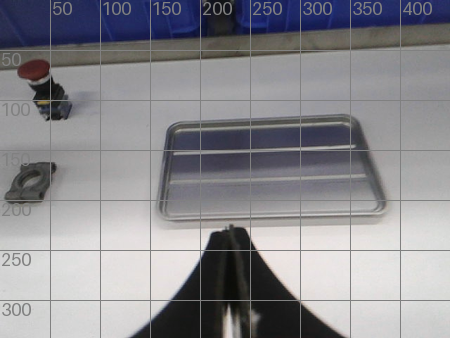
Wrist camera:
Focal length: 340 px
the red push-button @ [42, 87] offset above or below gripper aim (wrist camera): 0.6 cm up
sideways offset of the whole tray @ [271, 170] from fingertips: 5.1 cm to the right
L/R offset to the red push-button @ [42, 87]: 22.3 cm to the left
